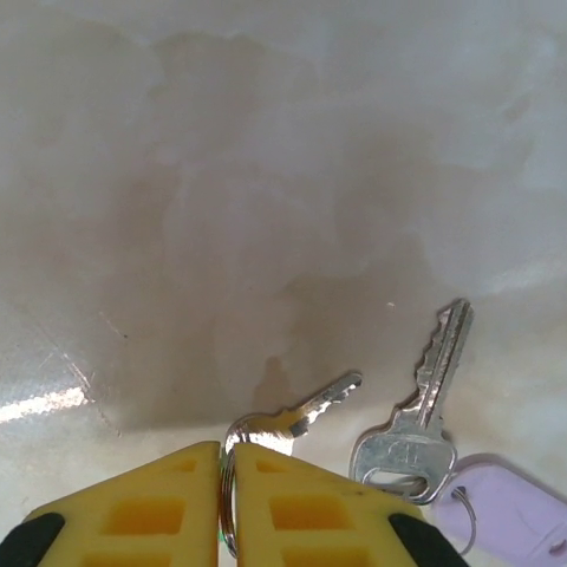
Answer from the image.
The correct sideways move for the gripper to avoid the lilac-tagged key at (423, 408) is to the left.
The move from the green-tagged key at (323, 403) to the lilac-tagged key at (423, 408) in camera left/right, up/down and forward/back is 2 cm right, 0 cm down and 0 cm forward.
